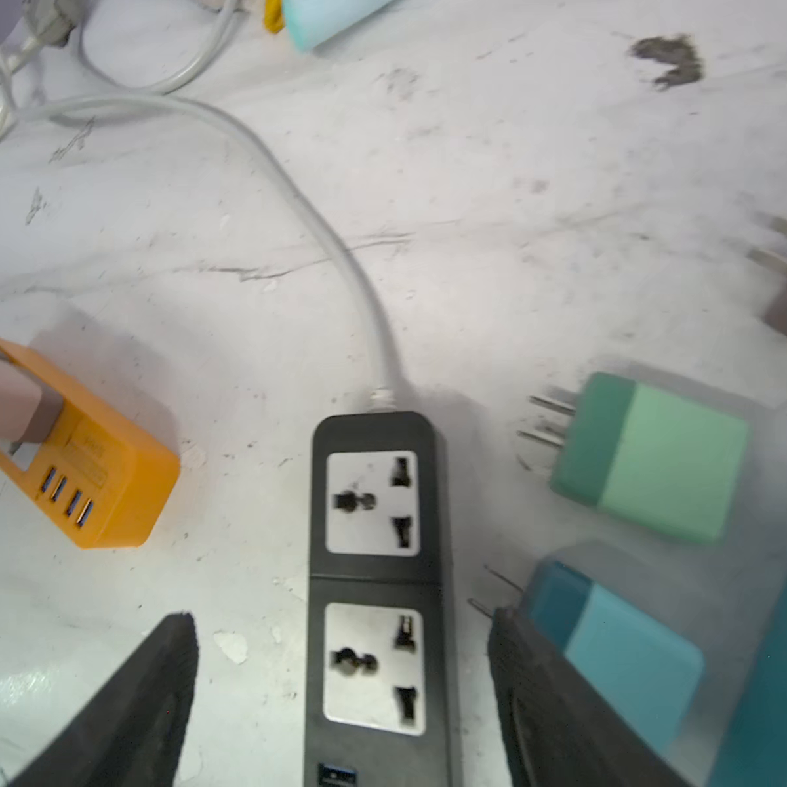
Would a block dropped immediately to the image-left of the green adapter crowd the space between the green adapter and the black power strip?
yes
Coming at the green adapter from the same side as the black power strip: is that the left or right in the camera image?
left
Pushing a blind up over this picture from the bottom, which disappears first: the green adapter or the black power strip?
the black power strip
